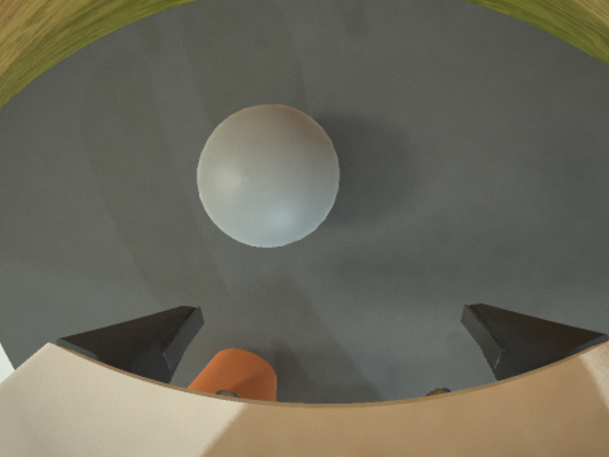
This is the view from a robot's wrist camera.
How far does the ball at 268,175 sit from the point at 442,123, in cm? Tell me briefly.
Roughly 9.7 cm in a straight line.
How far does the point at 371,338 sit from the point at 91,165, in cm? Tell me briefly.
Roughly 22.4 cm in a straight line.
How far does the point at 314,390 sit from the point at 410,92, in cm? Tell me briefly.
Roughly 19.9 cm in a straight line.
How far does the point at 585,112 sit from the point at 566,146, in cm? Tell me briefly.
Roughly 3.8 cm in a straight line.
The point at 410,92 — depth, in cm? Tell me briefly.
About 11.4 cm.
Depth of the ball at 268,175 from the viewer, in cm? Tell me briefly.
I'd say 7.7 cm.
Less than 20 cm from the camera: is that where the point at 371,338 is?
Yes.
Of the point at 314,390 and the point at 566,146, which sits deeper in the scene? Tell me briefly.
Farther: the point at 314,390
